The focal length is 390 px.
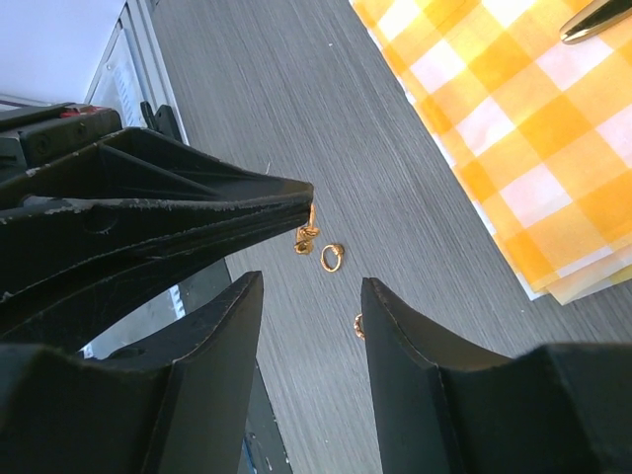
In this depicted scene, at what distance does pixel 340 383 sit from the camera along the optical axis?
1.019ft

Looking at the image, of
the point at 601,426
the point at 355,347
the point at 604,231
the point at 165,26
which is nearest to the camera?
the point at 601,426

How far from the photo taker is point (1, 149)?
113 mm

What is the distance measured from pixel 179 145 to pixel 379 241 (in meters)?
0.165

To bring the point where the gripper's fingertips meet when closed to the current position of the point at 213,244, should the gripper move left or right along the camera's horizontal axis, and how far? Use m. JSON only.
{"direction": "left", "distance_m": 0.034}

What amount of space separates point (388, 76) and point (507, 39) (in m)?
0.081

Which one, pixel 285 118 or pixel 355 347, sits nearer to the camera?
pixel 355 347

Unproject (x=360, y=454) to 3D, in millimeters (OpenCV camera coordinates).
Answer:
(34, 169, 298)

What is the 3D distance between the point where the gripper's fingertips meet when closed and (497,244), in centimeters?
12.8

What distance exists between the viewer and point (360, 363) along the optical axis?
29.6 centimetres

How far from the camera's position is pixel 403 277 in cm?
27.0

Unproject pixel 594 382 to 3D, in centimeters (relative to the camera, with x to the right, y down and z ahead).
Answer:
(2.4, 1.2, 3.3)

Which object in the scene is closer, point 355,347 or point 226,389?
point 226,389

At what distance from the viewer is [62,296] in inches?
4.19

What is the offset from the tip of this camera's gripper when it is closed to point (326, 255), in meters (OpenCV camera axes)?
(0.010, -0.003, 0.167)

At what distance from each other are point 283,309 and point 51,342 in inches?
9.96

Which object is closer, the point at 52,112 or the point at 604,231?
the point at 52,112

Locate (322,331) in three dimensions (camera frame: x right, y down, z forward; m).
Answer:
(0.004, 0.079, 0.322)

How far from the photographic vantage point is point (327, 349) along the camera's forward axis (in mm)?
319

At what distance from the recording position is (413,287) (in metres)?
0.265

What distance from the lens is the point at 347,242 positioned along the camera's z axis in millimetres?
302

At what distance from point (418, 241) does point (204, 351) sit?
207 millimetres

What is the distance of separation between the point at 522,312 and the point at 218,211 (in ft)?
0.593

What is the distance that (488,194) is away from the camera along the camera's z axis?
218 mm

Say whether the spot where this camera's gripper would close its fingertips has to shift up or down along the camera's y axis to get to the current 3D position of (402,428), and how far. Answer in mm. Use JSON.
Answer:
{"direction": "down", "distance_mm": 21}

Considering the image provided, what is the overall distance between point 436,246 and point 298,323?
0.483ft

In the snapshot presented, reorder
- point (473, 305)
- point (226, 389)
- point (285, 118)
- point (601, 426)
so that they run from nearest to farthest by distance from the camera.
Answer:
point (601, 426) < point (226, 389) < point (473, 305) < point (285, 118)
